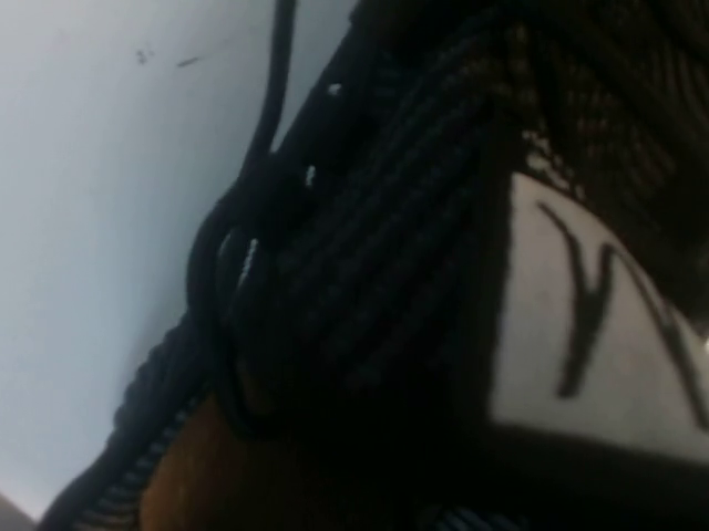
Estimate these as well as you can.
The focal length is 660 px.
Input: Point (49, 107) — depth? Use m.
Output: I'd estimate 0.175 m.
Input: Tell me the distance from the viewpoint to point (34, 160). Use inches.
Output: Estimated at 7.0 in.
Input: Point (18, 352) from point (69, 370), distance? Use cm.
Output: 1.5 cm or so.
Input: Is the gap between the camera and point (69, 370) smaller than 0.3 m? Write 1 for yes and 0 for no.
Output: 1
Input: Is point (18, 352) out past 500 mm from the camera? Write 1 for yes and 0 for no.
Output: 0
